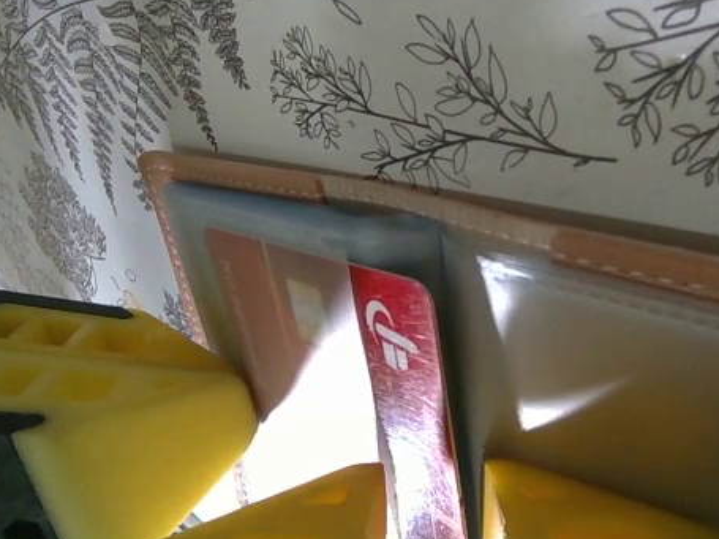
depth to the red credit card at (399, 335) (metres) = 0.089
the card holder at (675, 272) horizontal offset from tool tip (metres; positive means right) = +0.025
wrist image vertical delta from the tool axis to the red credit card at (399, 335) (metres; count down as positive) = -0.023
